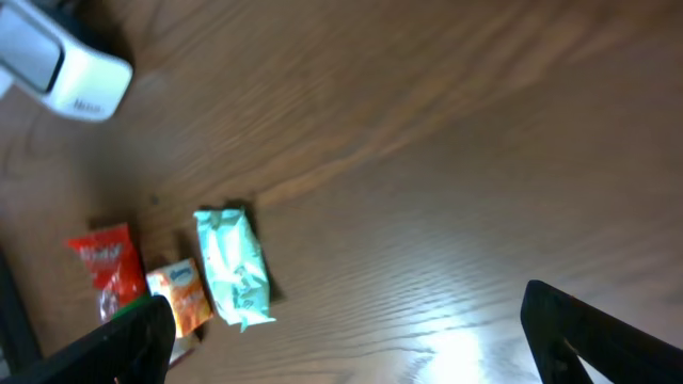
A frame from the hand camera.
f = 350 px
Query: In this picture, how far from the camera is the spot at pixel (143,353)? (Unit: m)
Result: Approx. 0.079m
Query: Nearer to camera: the spot at pixel (304,180), or the spot at pixel (630,101)?
Result: The spot at pixel (630,101)
Query: Out of the spot at pixel (564,95) and the spot at pixel (191,300), which one is the farther away?
Result: The spot at pixel (191,300)
